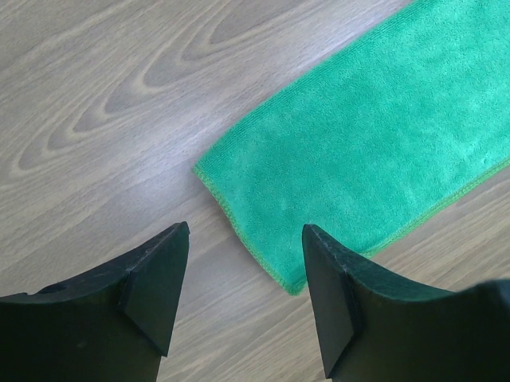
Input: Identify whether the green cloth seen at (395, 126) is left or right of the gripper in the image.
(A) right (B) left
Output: A
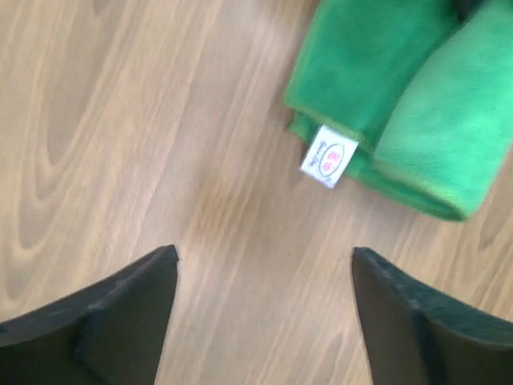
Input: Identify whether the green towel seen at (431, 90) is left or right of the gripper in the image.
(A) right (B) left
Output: A
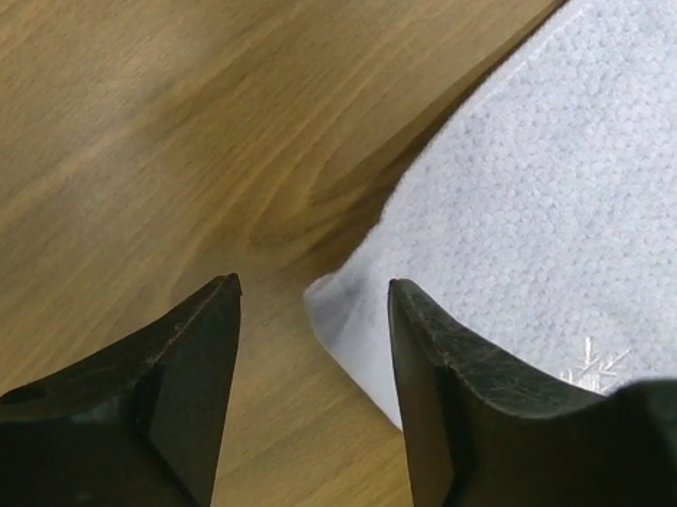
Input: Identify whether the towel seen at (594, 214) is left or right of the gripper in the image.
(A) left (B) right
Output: B
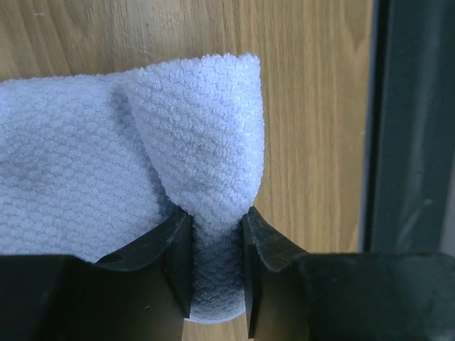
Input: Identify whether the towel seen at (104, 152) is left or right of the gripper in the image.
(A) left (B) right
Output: A
